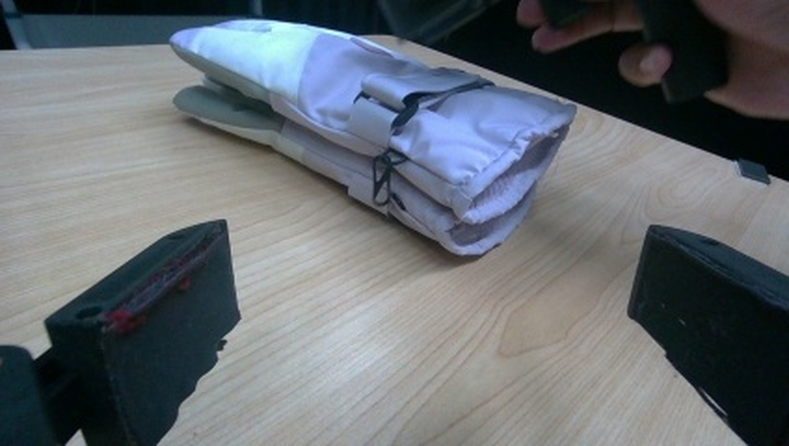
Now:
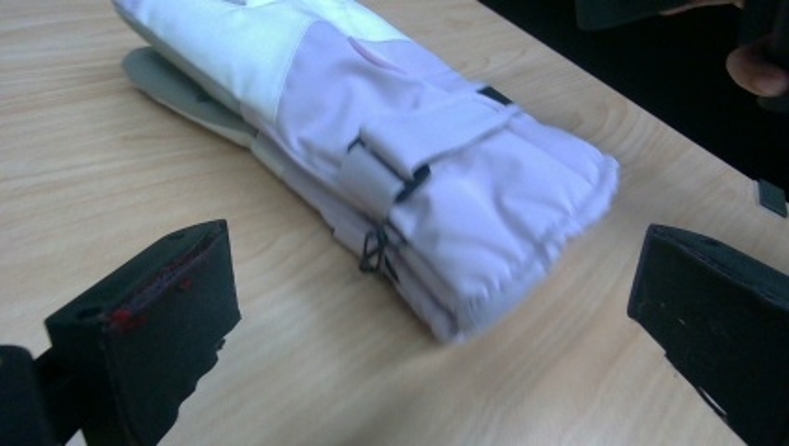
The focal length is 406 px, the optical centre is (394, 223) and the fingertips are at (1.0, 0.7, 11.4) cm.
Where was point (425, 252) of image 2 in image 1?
[420, 158]
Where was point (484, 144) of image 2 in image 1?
[461, 94]
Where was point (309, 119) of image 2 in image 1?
[323, 94]
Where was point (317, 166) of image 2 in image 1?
[331, 125]
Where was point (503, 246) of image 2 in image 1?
[482, 146]
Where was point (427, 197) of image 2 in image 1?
[417, 121]
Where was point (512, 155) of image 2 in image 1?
[485, 100]
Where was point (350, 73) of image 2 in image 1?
[351, 59]
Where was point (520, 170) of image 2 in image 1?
[491, 107]
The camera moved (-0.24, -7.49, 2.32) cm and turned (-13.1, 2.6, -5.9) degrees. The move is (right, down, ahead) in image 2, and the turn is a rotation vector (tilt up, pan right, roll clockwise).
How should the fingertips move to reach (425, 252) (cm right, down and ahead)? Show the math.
In image 1: (420, 158)
Lens distortion: small
With the camera's turn undone = (420, 158) rotated by (13.1, -2.6, 5.9) degrees = (415, 60)
Disparity in y = 60 - 252 = -192 px
Pixels from centre = 60 - 223 = -163 px
Depth = (focal length * move down - pixels from centre * move ahead) / disparity = (406 * (-7.49) - (-163) * 2.32) / (-192) = (-3040.94 - (-378.16)) / (-192) = -2662.78 / (-192) = 13.9 cm
Right of the camera = (x - centre x) * depth / focal length = (425 - 394) * 13.9 / 406 = 1.1 cm
Down from the camera = (y - centre y) * depth / focal length = (252 - 223) * 13.9 / 406 = 1.0 cm
Offset = (right, down, depth) - fingertips = (1.1, 1.0, 13.9) - (1.0, 0.7, 11.4) = (0.1, 0.3, 2.5) cm
Between the fingers? no
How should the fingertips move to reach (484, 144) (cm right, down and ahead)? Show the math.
In image 1: (461, 94)
Lens distortion: small
With the camera's turn undone = (461, 94) rotated by (13.1, -2.6, 5.9) degrees = (467, -9)
Disparity in y = -9 - 144 = -153 px
Pixels from centre = -9 - 223 = -232 px
Depth = (focal length * move down - pixels from centre * move ahead) / disparity = (406 * (-7.49) - (-232) * 2.32) / (-153) = (-3040.94 - (-538.24)) / (-153) = -2502.7 / (-153) = 16.4 cm
Right of the camera = (x - centre x) * depth / focal length = (484 - 394) * 16.4 / 406 = 3.6 cm
Down from the camera = (y - centre y) * depth / focal length = (144 - 223) * 16.4 / 406 = -3.2 cm
Offset = (right, down, depth) - fingertips = (3.6, -3.2, 16.4) - (1.0, 0.7, 11.4) = (2.6, -3.9, 5.0) cm
Between the fingers? no
